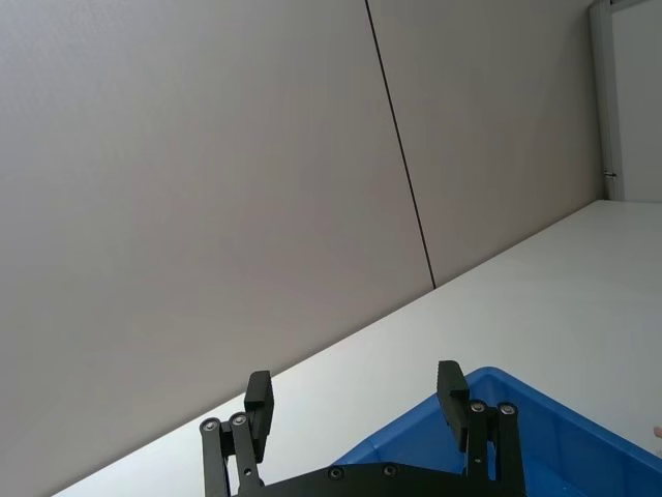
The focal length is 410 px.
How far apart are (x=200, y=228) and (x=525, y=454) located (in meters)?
0.391

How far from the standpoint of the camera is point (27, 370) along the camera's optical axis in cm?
40.9

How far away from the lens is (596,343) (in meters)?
0.432

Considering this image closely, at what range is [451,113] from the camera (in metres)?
0.608

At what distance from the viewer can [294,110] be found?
504 mm

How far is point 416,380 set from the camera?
1.498 feet

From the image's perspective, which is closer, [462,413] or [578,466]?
[462,413]

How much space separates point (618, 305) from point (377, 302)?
11.80 inches

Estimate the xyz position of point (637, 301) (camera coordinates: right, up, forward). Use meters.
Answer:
(0.359, -0.070, 0.475)

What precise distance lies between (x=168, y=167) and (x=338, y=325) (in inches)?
12.02

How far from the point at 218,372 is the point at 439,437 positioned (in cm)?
29.7

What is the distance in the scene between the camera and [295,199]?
20.50 inches

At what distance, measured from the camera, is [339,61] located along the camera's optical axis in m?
0.522

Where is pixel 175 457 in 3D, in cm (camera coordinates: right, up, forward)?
(-17.1, -23.3, 43.9)

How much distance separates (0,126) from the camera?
1.253 ft

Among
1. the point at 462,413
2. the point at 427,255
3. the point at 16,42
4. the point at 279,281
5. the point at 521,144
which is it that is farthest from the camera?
the point at 521,144

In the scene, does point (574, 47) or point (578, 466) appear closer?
point (578, 466)

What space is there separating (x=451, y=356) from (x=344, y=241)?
20.1cm

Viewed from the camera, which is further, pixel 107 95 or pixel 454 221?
pixel 454 221

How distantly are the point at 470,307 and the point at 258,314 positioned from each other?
291mm

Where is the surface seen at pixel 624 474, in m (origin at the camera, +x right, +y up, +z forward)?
(0.177, -0.141, 0.246)

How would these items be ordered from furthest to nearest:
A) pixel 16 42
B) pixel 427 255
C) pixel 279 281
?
pixel 427 255
pixel 279 281
pixel 16 42

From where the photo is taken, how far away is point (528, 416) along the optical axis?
0.308 m
